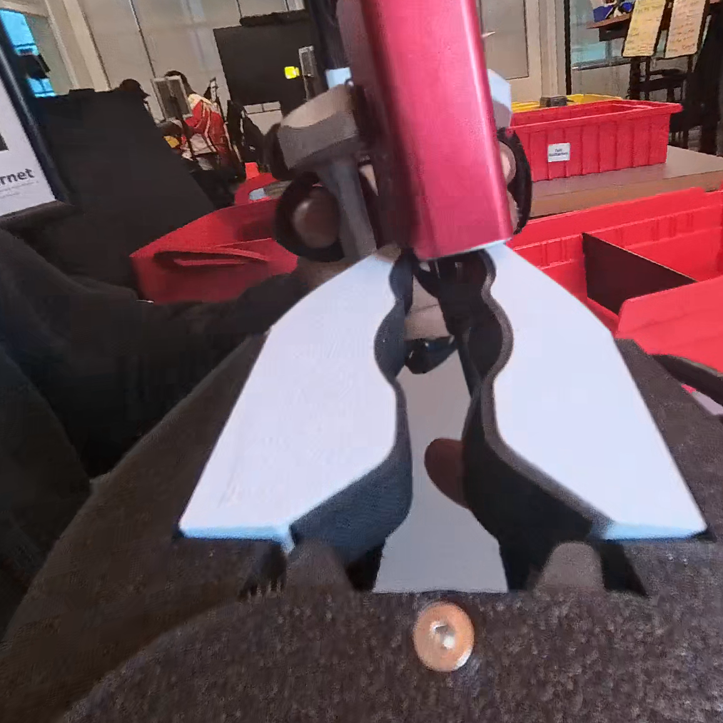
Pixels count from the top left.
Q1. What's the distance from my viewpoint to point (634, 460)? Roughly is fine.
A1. Roughly 7 centimetres.

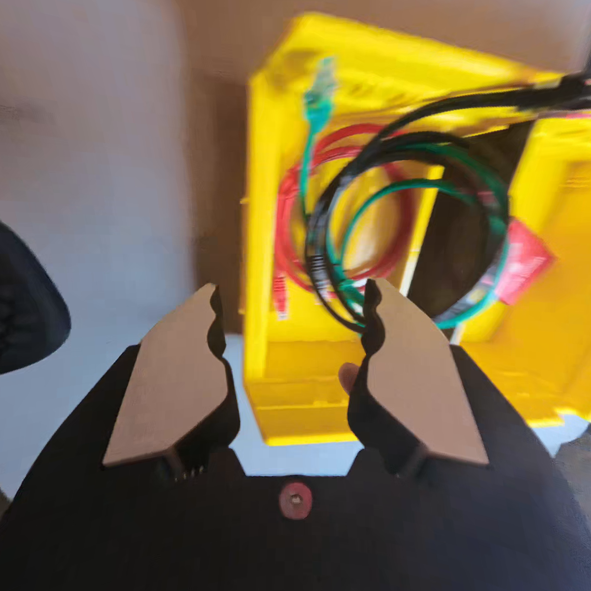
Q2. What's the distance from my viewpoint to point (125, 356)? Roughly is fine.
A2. Roughly 8 centimetres.

